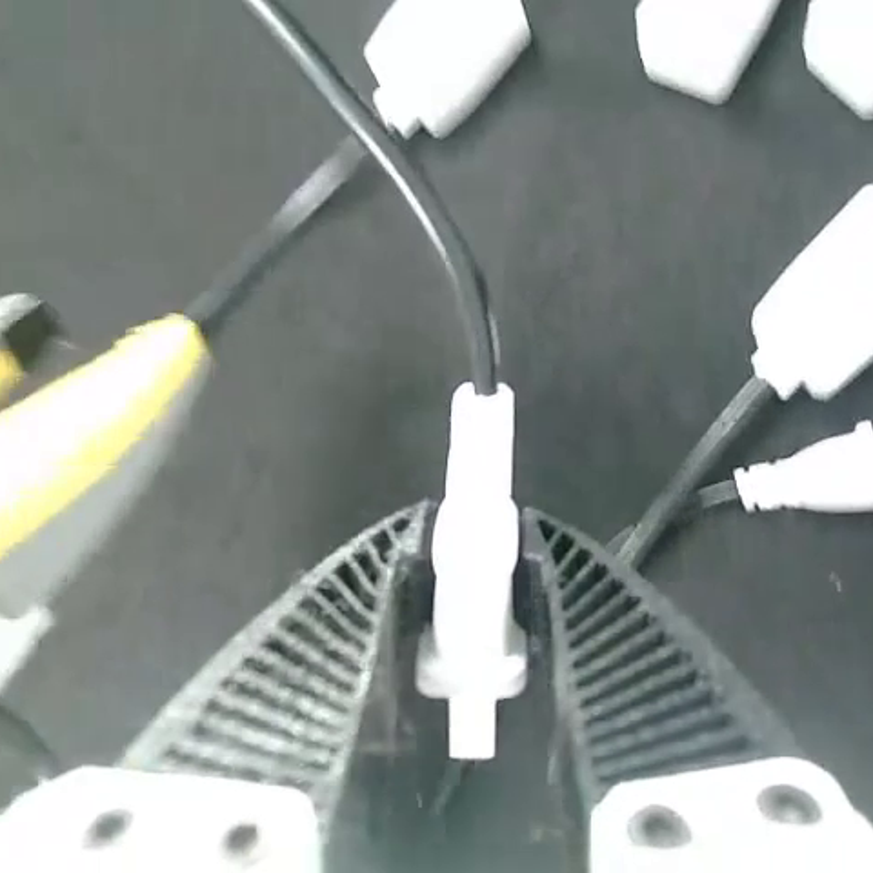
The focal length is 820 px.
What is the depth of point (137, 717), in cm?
26.8
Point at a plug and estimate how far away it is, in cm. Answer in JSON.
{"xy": [853, 471], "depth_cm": 21.8}
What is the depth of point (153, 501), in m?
0.28
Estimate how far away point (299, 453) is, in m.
0.27
